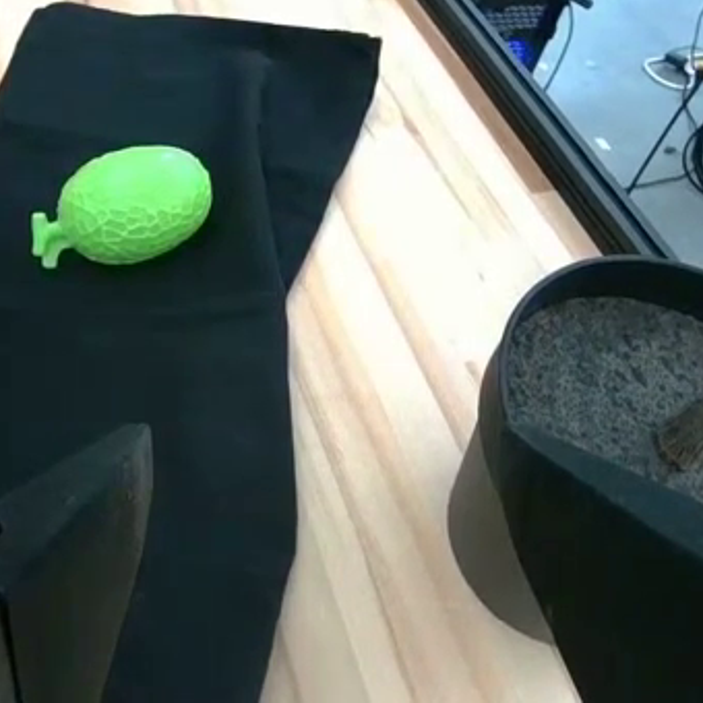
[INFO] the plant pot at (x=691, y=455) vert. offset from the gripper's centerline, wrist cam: 1.6 in down.
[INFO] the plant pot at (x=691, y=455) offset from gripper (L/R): 4.2 in right.
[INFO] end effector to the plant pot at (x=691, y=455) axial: 2.7 in.
